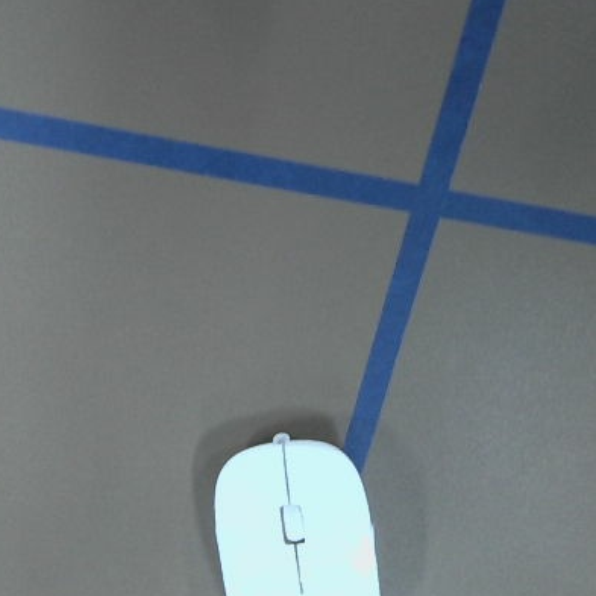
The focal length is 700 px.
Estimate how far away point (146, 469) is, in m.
0.267
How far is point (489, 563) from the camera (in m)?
0.291
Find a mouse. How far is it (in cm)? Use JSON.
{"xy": [293, 525], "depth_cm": 25.1}
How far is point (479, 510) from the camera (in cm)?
28.1
